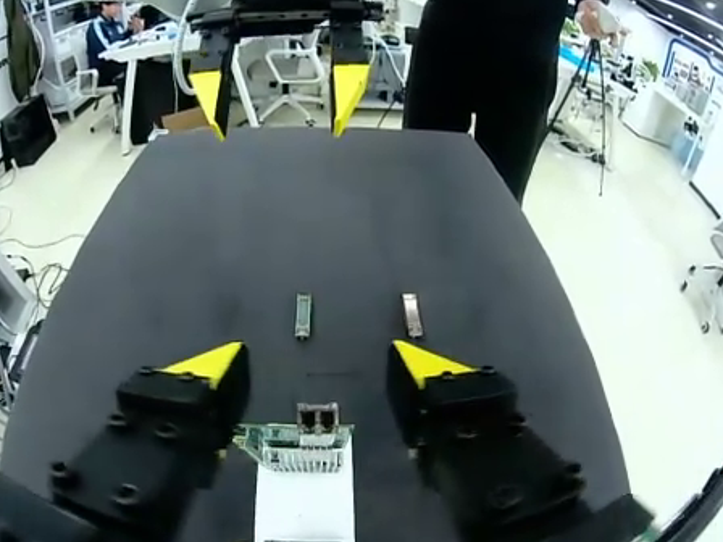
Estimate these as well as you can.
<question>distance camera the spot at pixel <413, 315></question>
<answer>360 mm</answer>
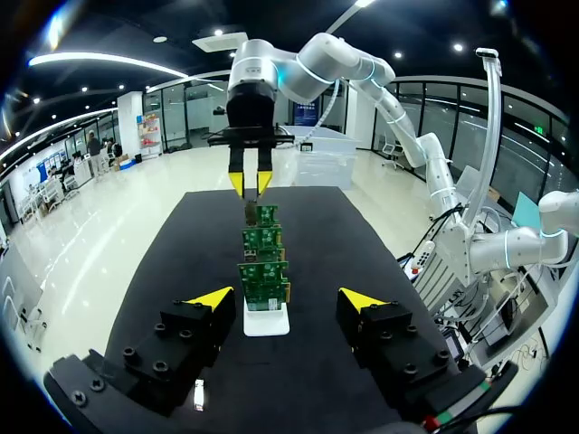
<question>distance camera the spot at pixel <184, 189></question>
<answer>2652 mm</answer>
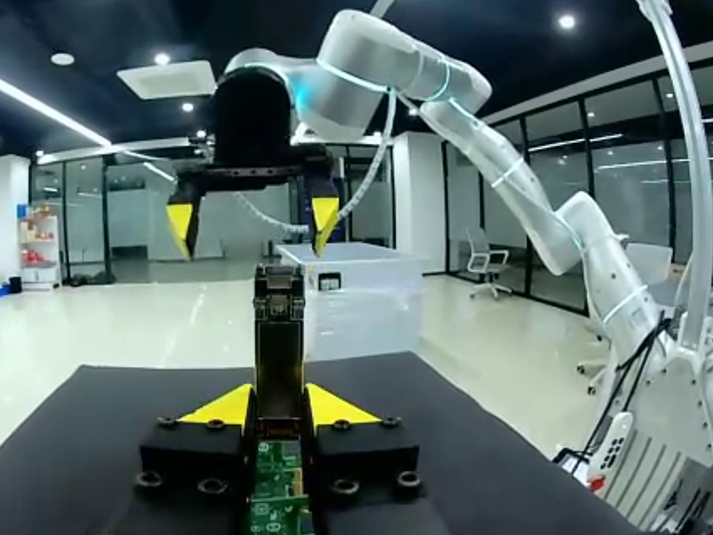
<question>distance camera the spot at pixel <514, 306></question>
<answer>4333 mm</answer>
